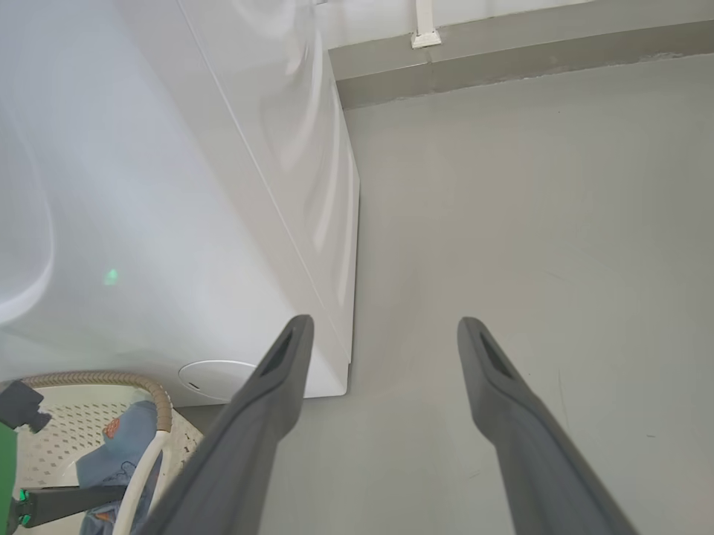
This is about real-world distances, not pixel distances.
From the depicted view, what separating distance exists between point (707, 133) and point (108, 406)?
91.4cm

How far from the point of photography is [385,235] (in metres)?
0.558

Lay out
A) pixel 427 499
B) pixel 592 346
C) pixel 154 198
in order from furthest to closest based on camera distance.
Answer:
pixel 592 346 > pixel 427 499 > pixel 154 198

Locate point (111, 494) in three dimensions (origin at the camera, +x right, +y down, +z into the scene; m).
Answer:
(-0.186, 0.172, 0.274)

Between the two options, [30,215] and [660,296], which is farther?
[660,296]

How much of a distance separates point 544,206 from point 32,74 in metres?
0.560

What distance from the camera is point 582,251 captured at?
453 millimetres

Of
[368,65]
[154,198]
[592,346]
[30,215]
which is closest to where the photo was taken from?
[154,198]

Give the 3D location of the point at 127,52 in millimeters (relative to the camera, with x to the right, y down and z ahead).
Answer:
(-88, -83, 139)

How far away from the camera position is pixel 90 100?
0.499ft

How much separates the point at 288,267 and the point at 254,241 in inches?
2.00

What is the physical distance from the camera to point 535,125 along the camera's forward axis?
67.4 cm

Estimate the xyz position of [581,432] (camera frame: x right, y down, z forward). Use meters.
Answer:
(0.206, 0.151, 0.317)

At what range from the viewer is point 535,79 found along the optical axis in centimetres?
79.6

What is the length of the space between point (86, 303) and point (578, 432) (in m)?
0.417

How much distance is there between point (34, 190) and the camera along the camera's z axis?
7.49 inches

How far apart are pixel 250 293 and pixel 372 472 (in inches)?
8.61

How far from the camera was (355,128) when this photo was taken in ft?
2.658

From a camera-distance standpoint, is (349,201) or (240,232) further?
(349,201)

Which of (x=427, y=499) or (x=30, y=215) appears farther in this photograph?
(x=427, y=499)

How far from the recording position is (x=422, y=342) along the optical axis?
0.420 m

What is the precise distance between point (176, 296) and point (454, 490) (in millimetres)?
281

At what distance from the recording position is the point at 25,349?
0.313 metres
